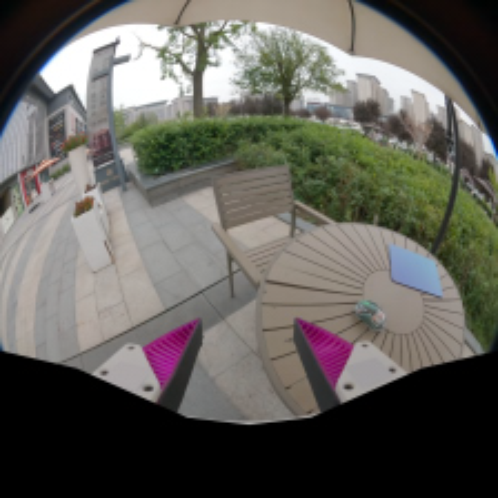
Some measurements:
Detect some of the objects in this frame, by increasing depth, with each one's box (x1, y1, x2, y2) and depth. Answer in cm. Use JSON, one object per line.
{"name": "small green packet", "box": [356, 300, 387, 329], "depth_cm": 39.1}
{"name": "brown slatted armchair", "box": [213, 167, 336, 298], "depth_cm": 103.1}
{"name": "white planter", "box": [71, 205, 113, 271], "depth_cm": 142.8}
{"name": "white planter", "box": [82, 182, 109, 238], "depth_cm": 193.2}
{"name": "green hedge", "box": [129, 118, 305, 176], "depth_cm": 255.5}

